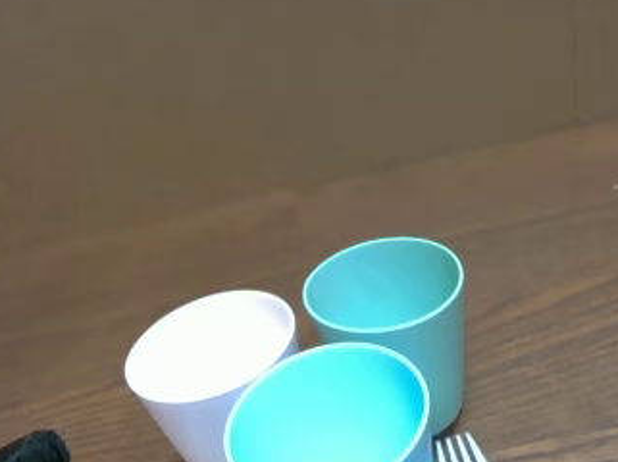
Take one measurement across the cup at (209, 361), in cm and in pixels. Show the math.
True size: about 7.7 cm
Endpoints: (182, 455), (230, 291)
Size in the image = sqrt((230 - 182)^2 + (455 - 291)^2) = 171 px
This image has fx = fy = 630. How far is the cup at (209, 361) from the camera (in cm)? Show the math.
Depth = focal length * true size / size in the image = 630 * 7.7 / 171 = 28.4 cm
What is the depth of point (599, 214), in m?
0.466
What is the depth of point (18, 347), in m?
0.460
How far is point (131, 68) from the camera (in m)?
0.543
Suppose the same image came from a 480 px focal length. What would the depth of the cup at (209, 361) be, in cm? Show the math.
Depth = focal length * true size / size in the image = 480 * 7.7 / 171 = 21.6 cm
